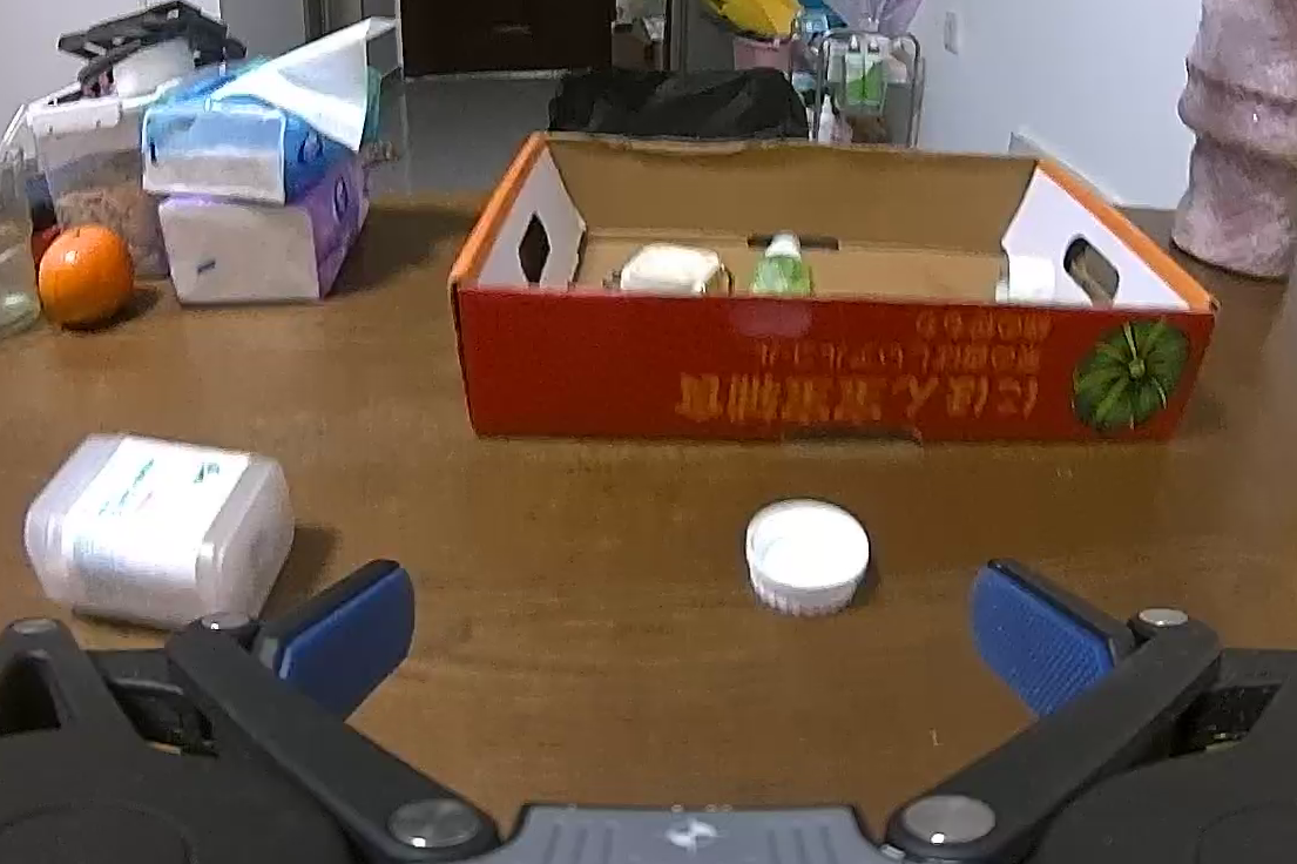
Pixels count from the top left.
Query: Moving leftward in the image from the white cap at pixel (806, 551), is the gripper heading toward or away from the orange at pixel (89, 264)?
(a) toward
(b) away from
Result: a
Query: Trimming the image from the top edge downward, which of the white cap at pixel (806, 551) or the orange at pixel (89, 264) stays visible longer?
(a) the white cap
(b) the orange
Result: a
